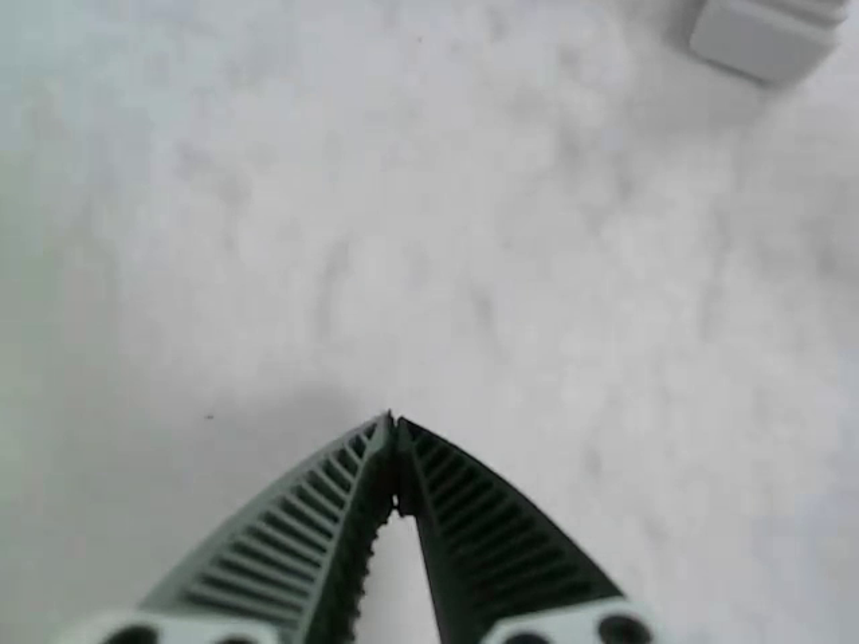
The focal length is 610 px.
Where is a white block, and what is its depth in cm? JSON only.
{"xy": [764, 31], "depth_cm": 12.6}
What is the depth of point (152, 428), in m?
0.126
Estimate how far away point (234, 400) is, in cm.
12.7
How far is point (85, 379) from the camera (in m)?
0.128
